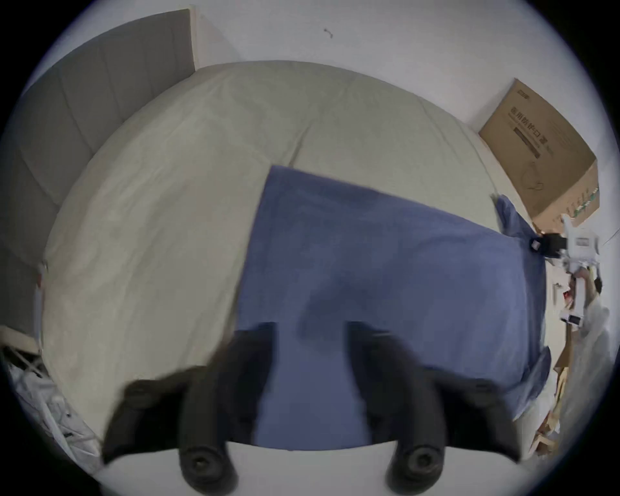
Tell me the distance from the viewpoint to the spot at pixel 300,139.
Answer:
~220 millimetres
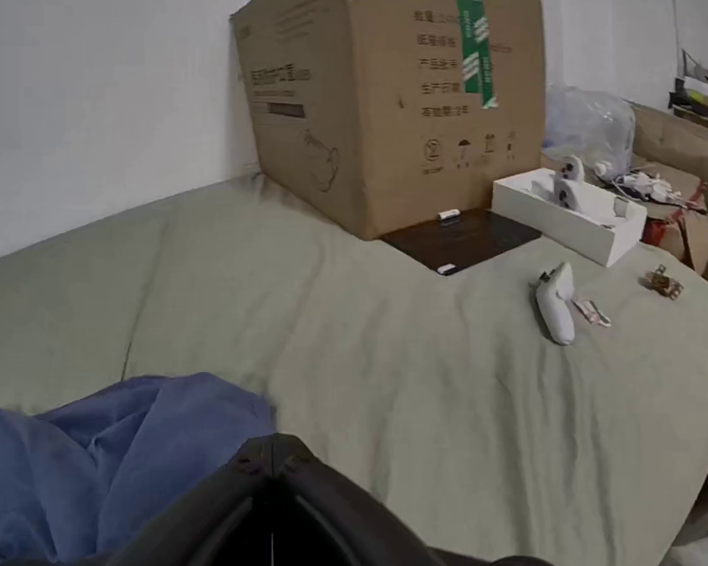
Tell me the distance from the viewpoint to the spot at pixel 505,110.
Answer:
~661 millimetres
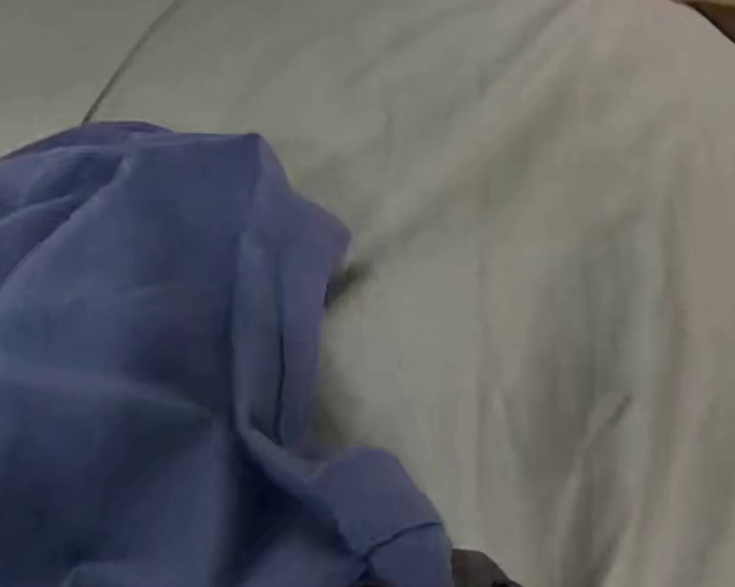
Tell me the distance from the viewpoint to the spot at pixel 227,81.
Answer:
~277 millimetres
